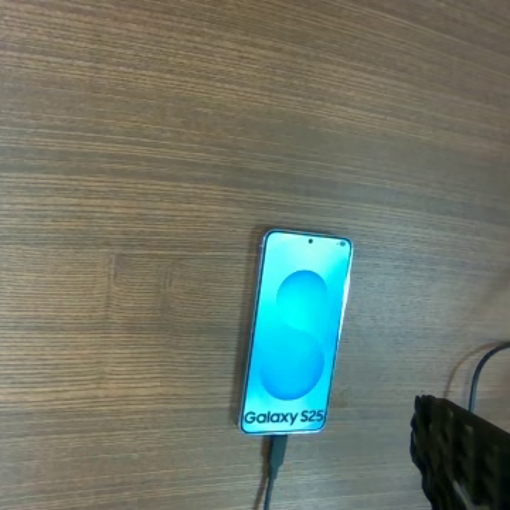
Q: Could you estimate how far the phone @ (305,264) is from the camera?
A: around 32.1 centimetres
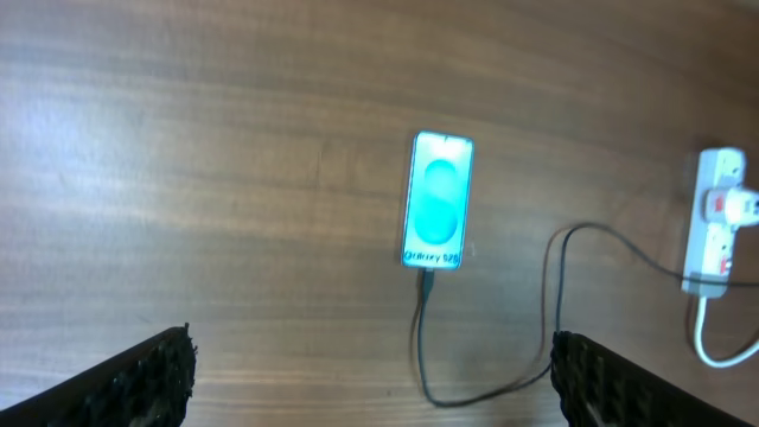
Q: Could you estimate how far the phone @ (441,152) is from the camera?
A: around 42.0 centimetres
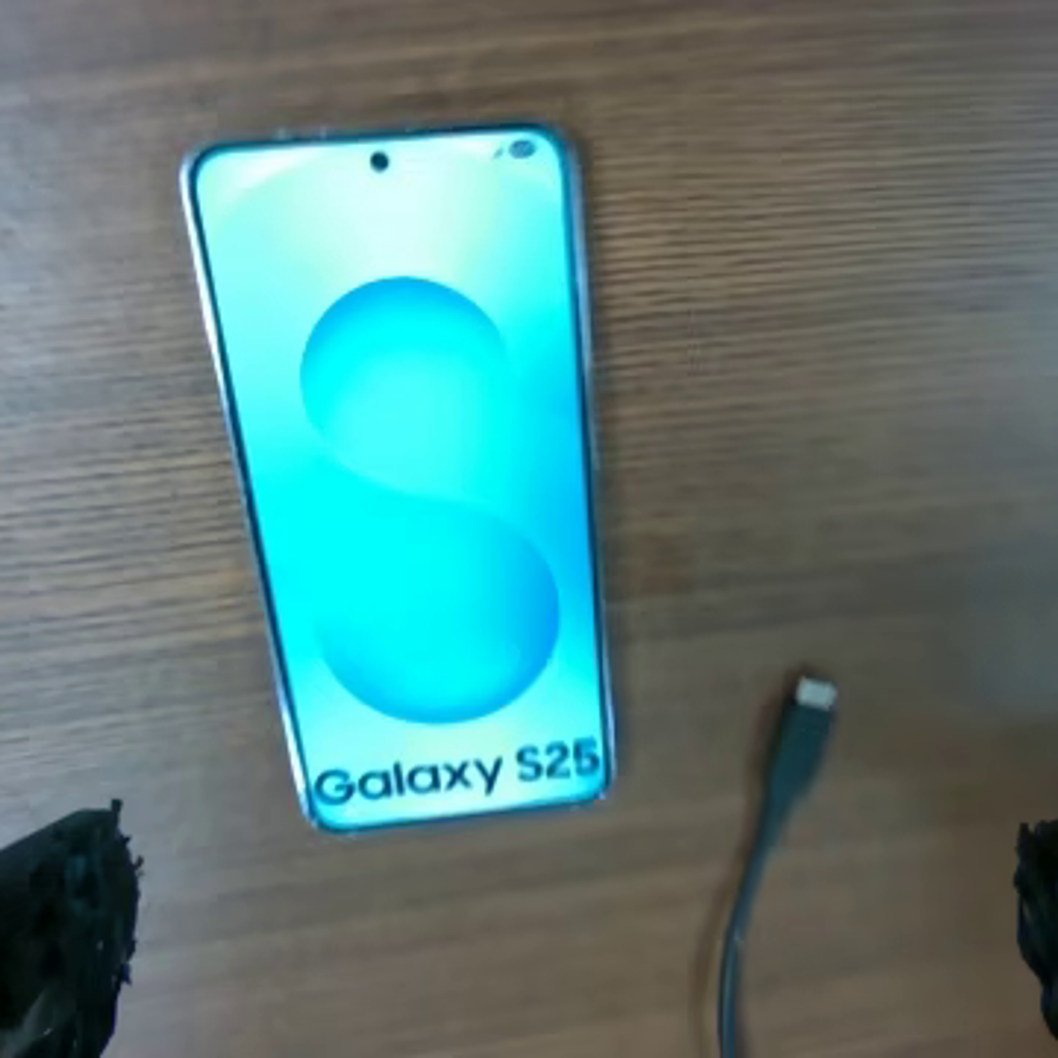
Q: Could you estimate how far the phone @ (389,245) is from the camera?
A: around 17.6 centimetres
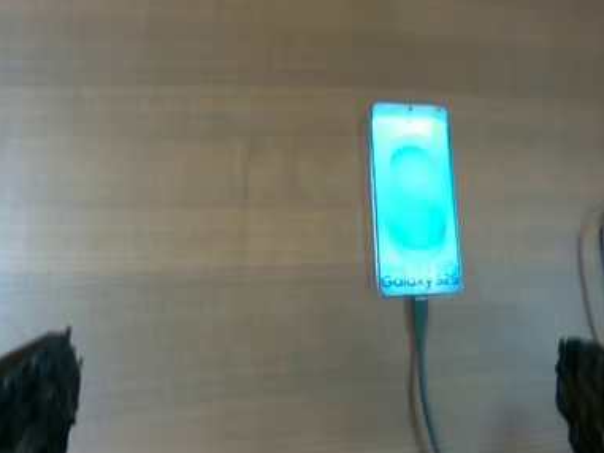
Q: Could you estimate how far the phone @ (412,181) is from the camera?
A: around 41.1 centimetres
